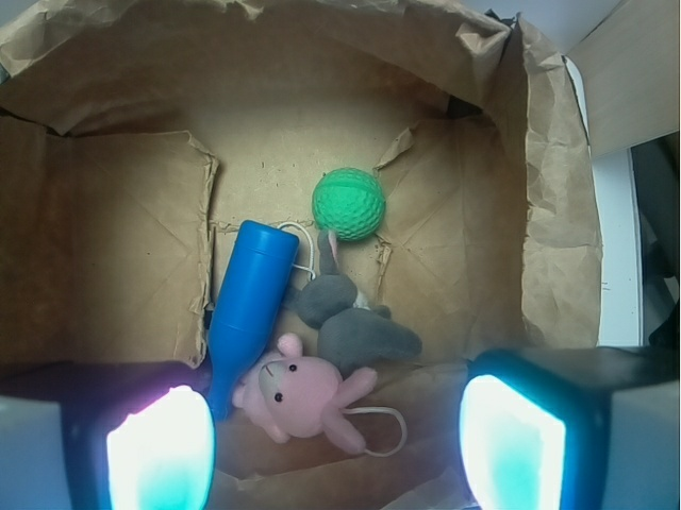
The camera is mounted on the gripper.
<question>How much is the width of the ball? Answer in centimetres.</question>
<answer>4.1 cm</answer>
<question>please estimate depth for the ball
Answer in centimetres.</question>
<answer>19.0 cm</answer>
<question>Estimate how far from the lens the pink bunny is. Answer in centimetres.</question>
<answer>16.6 cm</answer>
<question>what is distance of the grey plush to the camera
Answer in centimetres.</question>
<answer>18.0 cm</answer>
